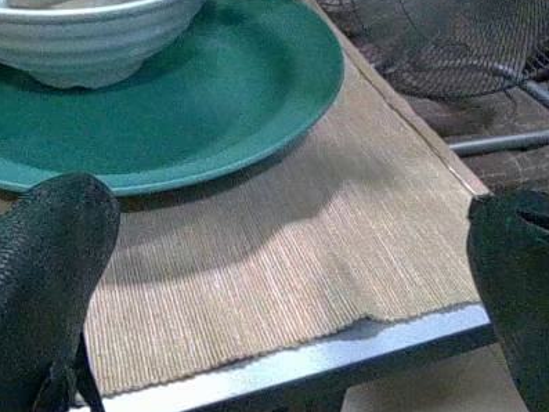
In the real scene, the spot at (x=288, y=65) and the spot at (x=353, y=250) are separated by 113 millimetres, point to point.
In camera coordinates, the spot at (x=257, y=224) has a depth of 235 millimetres.
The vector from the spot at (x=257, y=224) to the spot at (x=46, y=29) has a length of 118 millimetres.
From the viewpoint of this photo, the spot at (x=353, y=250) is 232 millimetres away.
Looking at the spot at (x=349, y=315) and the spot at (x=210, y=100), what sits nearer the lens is the spot at (x=349, y=315).
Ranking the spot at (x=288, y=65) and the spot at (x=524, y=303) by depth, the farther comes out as the spot at (x=288, y=65).
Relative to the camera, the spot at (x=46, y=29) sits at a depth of 222 millimetres.
